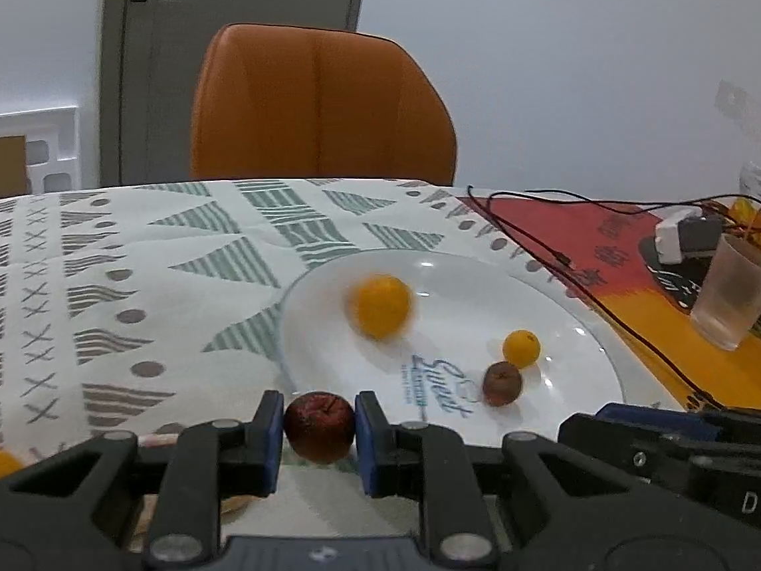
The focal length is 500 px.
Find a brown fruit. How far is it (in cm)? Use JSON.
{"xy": [318, 422], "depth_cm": 12.8}
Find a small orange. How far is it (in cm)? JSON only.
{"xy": [380, 302], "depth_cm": 29.3}
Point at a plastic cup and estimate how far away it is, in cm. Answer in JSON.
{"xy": [742, 281], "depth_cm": 34.9}
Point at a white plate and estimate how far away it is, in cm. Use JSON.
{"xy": [425, 374], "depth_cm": 28.9}
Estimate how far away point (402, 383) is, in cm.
28.0
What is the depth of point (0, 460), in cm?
15.8
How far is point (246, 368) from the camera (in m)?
0.271
